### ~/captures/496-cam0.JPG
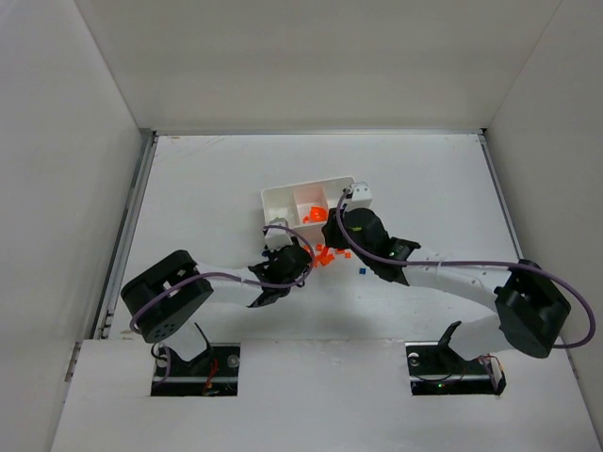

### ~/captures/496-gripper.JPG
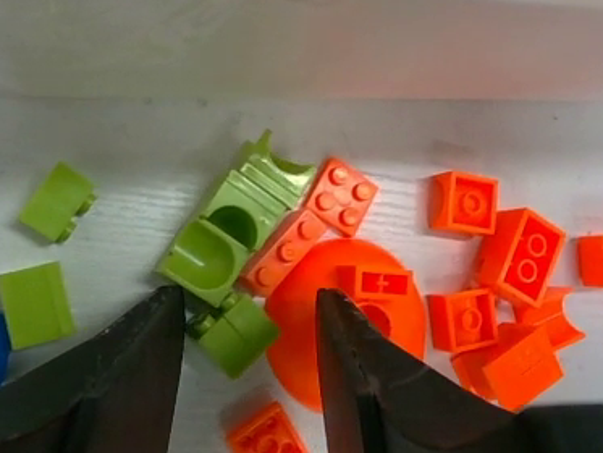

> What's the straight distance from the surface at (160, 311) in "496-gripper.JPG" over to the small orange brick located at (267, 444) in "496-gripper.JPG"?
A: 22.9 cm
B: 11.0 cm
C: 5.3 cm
C: 5.3 cm
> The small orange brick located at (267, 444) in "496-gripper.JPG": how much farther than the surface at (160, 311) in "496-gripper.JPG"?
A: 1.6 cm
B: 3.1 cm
B: 3.1 cm
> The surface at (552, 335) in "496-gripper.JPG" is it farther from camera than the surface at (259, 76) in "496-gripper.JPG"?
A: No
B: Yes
B: Yes
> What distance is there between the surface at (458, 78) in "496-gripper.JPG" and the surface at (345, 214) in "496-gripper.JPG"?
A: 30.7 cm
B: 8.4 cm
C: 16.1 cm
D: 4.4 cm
D: 4.4 cm
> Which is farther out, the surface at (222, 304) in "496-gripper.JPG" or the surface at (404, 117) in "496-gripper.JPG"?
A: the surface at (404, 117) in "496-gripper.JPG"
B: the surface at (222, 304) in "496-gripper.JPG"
A: the surface at (404, 117) in "496-gripper.JPG"
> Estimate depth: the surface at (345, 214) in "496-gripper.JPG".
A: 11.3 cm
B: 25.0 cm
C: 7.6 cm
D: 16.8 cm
D: 16.8 cm
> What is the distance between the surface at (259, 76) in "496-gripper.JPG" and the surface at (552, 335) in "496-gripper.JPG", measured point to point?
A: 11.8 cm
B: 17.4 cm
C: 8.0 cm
A: 11.8 cm
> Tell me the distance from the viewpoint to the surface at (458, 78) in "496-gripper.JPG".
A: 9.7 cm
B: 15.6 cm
B: 15.6 cm
